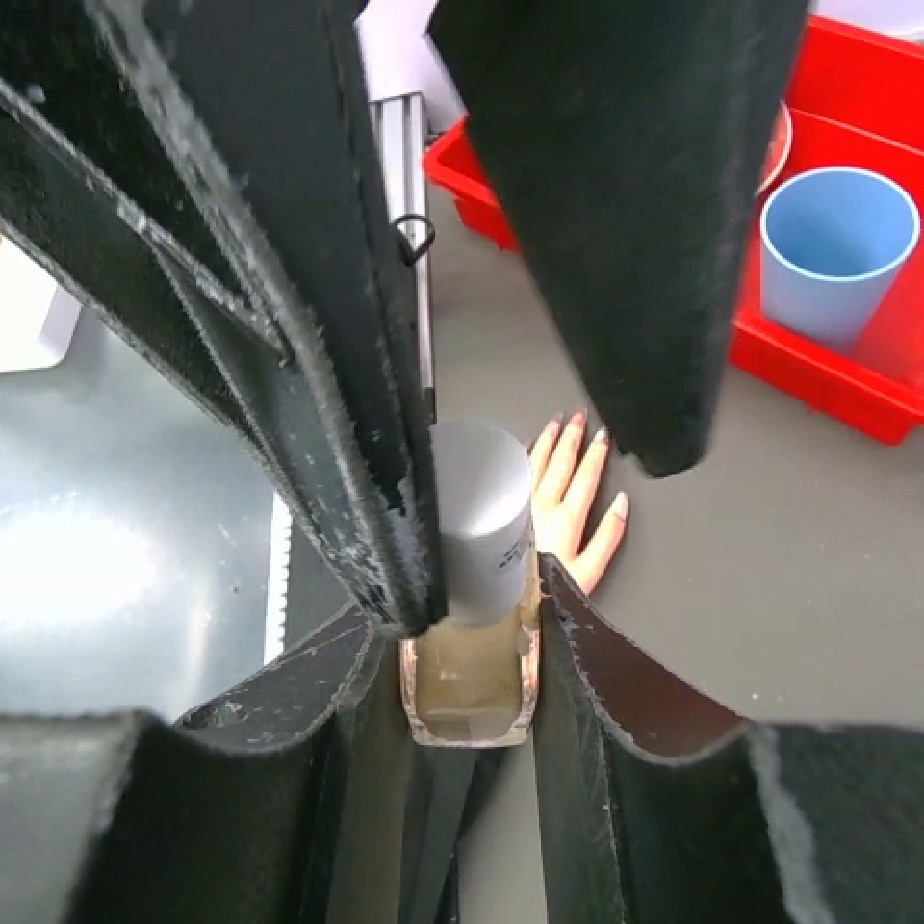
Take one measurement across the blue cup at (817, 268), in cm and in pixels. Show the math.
Physical size ≈ 10.3 cm
Edge pixels: (788, 328), (867, 170)
Size in the image = √((867 - 788)² + (328 - 170)²) = 177 px
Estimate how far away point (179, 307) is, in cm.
8.4
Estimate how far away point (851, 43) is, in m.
0.585
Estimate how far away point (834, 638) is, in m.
0.465
